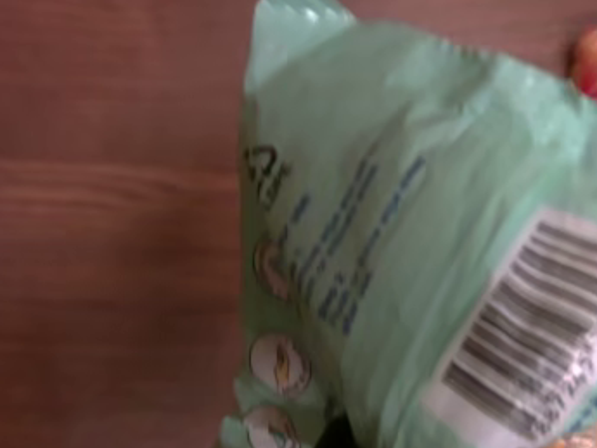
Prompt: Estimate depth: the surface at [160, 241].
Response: 322 millimeters.

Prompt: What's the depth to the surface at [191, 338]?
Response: 325 millimeters.

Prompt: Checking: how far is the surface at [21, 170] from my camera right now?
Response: 321 millimeters.

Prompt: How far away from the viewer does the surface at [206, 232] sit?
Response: 322 millimeters.

